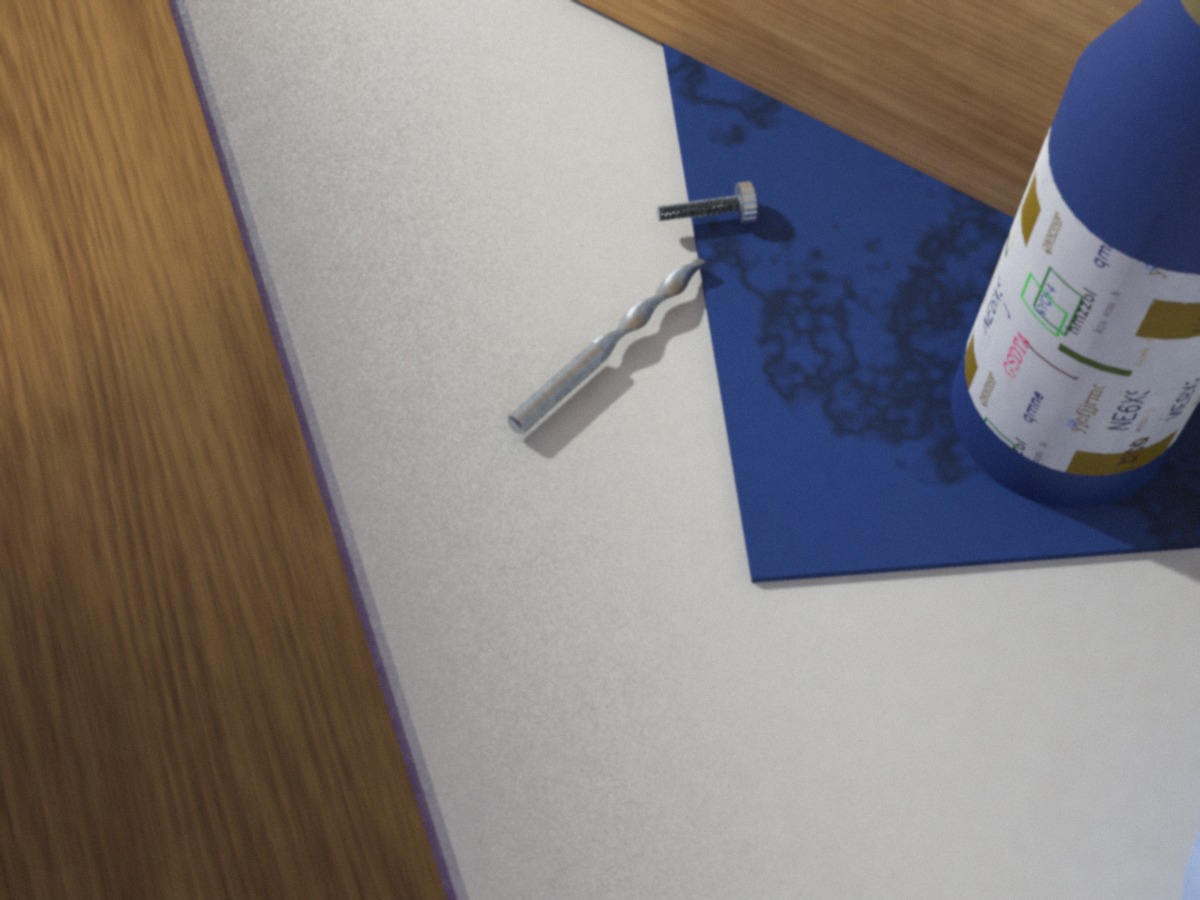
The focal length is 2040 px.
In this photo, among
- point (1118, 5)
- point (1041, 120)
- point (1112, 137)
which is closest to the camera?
point (1112, 137)

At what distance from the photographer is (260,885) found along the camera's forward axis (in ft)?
3.741

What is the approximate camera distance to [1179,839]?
410mm

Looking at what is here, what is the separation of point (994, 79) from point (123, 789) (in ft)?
2.770

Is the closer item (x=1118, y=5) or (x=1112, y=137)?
(x=1112, y=137)

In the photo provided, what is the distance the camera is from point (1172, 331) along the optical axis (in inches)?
15.10

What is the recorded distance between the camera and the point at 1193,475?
45.0 centimetres

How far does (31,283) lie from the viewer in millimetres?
1333

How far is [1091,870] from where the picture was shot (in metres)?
0.406

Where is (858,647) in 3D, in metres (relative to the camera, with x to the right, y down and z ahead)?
(0.054, 0.041, 0.428)

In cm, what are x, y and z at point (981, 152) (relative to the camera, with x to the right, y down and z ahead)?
(8.9, -6.9, 47.3)

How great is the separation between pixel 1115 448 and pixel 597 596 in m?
0.112

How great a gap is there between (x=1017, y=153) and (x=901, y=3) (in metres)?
0.045

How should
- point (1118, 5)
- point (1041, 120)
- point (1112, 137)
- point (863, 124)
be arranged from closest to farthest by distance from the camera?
point (1112, 137)
point (1118, 5)
point (1041, 120)
point (863, 124)

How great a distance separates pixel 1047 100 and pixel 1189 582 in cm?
11.0

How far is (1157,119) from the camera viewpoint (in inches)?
13.71

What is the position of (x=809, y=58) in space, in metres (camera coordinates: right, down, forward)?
(0.049, -0.092, 0.480)

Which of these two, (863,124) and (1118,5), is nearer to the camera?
(1118,5)

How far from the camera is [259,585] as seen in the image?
1.233 metres

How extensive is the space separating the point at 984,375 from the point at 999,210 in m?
0.070

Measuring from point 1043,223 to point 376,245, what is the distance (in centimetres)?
16.2

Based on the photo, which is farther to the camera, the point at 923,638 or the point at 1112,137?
the point at 923,638

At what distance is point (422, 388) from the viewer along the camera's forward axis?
454mm
